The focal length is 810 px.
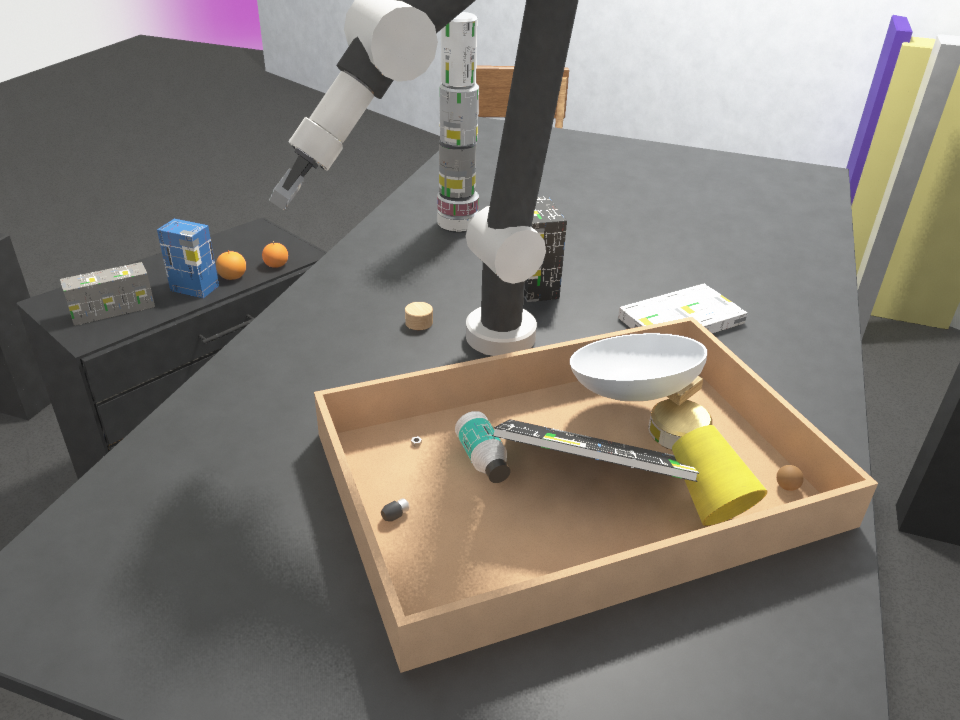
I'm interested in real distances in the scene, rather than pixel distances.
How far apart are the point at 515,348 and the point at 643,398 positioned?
28.8 cm

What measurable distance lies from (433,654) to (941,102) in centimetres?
245.9

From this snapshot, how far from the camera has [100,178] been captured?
159.48 inches

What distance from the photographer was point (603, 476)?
3.546 feet

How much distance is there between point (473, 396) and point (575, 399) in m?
0.154

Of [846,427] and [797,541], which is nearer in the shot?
[797,541]

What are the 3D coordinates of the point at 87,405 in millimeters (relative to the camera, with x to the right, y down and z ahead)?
(-884, 102, 1831)

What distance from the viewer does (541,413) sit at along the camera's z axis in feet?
3.894

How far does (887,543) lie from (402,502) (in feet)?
5.634

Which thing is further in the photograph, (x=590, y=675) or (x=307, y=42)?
(x=307, y=42)

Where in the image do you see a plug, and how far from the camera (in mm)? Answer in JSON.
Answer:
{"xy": [394, 509], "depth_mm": 994}

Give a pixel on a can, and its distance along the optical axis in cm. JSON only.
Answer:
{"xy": [459, 115], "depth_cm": 153.0}

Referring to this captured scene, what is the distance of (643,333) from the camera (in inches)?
49.21

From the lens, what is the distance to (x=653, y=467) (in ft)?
3.108

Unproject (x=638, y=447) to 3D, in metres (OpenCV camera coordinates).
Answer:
(0.216, 0.119, 1.109)

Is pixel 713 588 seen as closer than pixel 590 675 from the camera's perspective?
No

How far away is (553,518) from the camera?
1016mm

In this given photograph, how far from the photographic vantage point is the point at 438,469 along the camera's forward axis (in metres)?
1.083

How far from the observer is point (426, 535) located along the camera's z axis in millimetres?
987
